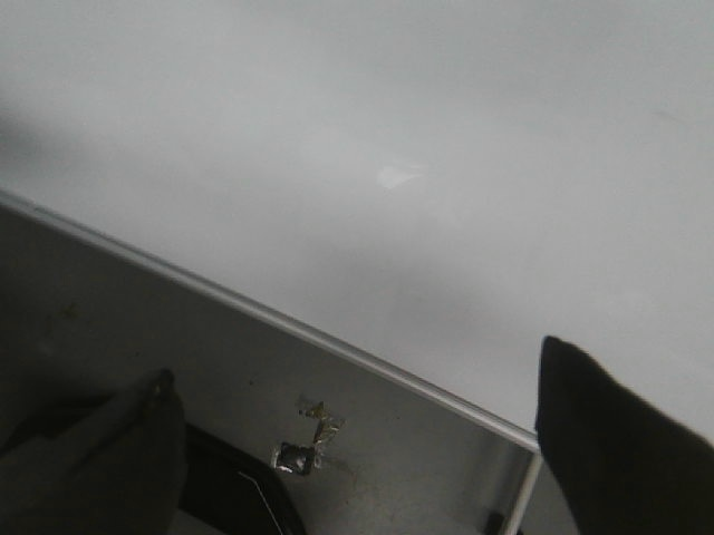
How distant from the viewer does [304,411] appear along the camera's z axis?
110.5cm

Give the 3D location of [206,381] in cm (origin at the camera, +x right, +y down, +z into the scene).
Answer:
(-29.7, 25.7, 111.7)

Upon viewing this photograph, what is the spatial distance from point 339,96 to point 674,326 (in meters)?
0.22

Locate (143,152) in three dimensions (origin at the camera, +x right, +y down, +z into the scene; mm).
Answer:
(-141, -69, 369)

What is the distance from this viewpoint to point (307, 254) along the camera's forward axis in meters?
0.38

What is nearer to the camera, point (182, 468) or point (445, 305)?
point (182, 468)

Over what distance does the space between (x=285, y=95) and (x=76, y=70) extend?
0.14 metres

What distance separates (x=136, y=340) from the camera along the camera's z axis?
113.7 cm

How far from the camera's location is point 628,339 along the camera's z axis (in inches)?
12.64

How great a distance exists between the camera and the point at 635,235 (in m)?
0.28

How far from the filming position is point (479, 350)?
37.2 centimetres

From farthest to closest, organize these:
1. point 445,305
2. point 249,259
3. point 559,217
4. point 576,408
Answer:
point 249,259
point 445,305
point 559,217
point 576,408

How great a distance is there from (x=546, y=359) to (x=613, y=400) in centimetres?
3.1

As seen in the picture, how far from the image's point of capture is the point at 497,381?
384 mm

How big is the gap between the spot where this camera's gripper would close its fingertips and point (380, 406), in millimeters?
1033

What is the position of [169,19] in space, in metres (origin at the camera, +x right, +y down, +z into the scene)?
(-0.099, -0.126, 0.296)

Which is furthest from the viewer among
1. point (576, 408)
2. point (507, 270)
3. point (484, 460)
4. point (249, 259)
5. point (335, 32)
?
point (484, 460)

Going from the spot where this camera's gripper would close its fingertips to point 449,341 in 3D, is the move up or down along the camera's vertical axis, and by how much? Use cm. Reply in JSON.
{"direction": "down", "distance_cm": 2.8}

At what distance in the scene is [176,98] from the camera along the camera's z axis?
33.0 centimetres

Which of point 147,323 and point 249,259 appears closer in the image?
point 249,259

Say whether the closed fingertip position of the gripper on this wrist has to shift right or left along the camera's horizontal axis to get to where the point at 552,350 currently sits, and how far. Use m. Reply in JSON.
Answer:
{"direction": "right", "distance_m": 0.040}

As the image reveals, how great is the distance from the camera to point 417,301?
364 millimetres

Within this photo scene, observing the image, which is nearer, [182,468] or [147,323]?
[182,468]

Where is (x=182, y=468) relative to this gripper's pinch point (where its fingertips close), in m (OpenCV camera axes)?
(-0.039, 0.013, -0.001)

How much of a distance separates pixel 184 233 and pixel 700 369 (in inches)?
13.66

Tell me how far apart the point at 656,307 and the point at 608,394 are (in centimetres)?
24.0
